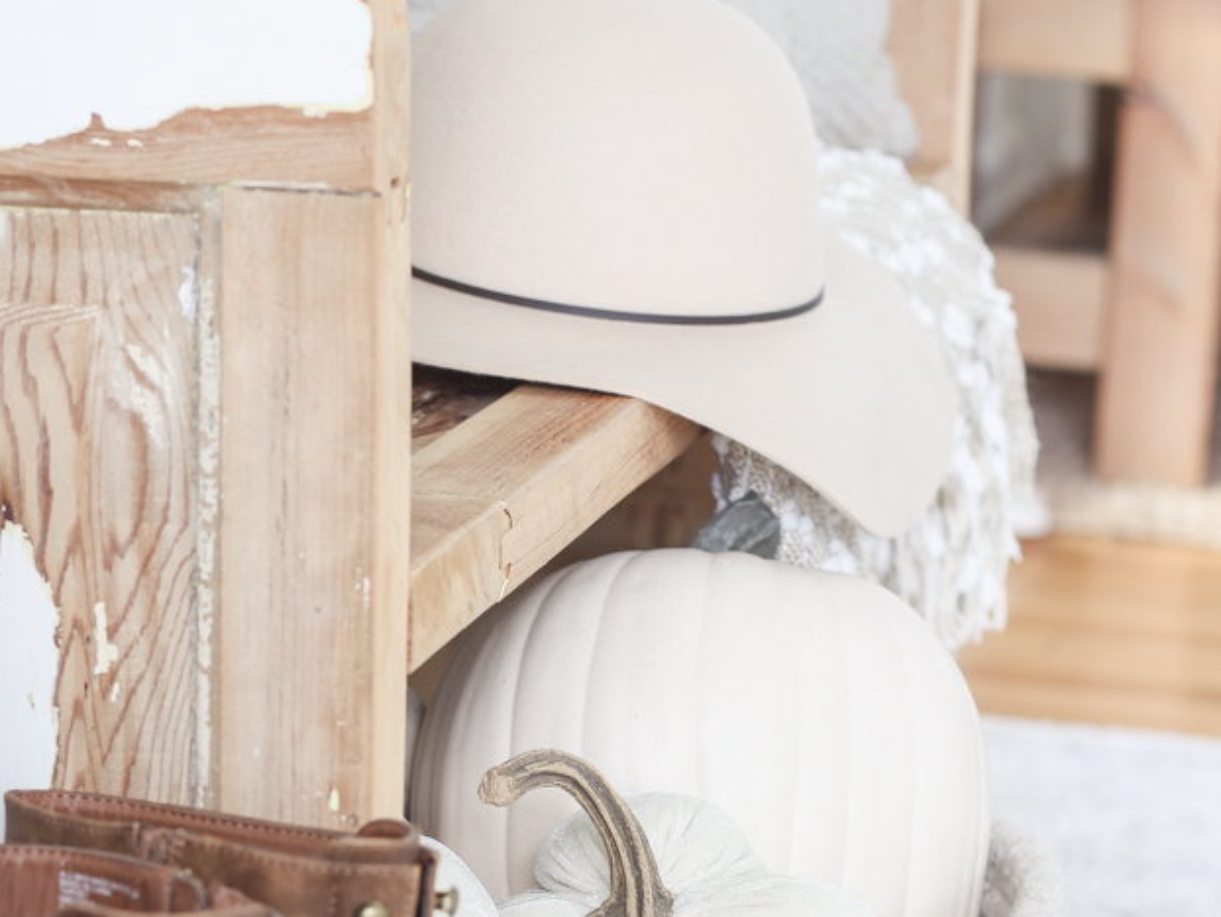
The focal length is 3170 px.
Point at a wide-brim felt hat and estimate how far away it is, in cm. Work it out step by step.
Position in the image: (660, 232)
Edges: (428, 22), (935, 485)
Apparent span = √((935 − 428)² + (485 − 22)²) = 687 px
True span ≈ 29.1 cm
Depth = focal length × true span / apparent span = 3170 × 29.1 / 687 = 134.3 cm
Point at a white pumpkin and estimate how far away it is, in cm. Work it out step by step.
Position in the image: (727, 725)
Edges: (452, 664), (986, 788)
Apparent span = √((986 − 452)² + (788 − 664)²) = 548 px
True span ≈ 23.2 cm
Depth = focal length × true span / apparent span = 3170 × 23.2 / 548 = 134.2 cm
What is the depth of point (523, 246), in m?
1.33
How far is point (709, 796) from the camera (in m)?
1.31
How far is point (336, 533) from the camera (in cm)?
104.8
